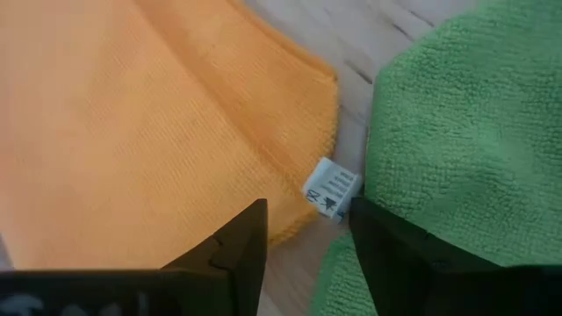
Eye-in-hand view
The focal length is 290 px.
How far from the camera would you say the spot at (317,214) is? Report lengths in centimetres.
It's 11.8 centimetres away.
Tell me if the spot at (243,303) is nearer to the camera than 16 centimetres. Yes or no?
yes
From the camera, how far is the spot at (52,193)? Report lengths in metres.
It's roughly 0.154 metres from the lens.
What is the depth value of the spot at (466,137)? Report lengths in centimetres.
10.2 centimetres, roughly.
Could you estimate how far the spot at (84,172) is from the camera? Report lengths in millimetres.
152 millimetres, roughly.
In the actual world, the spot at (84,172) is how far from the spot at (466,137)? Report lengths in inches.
7.1 inches or so.
